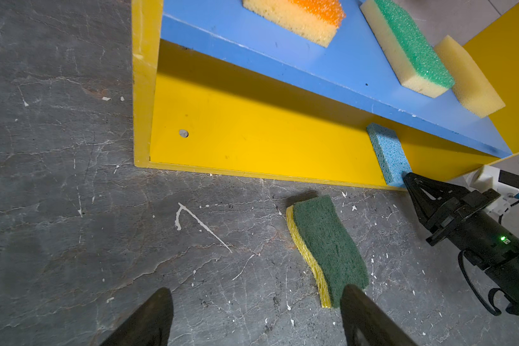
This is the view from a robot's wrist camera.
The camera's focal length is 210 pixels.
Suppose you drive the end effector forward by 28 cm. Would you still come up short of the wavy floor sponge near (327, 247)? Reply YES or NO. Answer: NO
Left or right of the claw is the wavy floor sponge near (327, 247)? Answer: right
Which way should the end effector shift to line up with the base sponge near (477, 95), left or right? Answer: right
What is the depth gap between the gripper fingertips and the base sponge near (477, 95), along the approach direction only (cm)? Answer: 22.8
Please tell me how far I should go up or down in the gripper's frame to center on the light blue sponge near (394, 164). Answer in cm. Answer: 5.9 down
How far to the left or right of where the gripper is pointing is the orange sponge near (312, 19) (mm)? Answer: 37 right
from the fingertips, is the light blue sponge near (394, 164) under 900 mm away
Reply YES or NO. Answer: YES
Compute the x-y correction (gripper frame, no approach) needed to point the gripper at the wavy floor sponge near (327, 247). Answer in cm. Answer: 7.9 right and 8.5 down
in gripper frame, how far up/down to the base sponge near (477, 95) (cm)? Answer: 5.7 up
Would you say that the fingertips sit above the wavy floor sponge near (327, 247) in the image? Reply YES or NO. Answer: NO
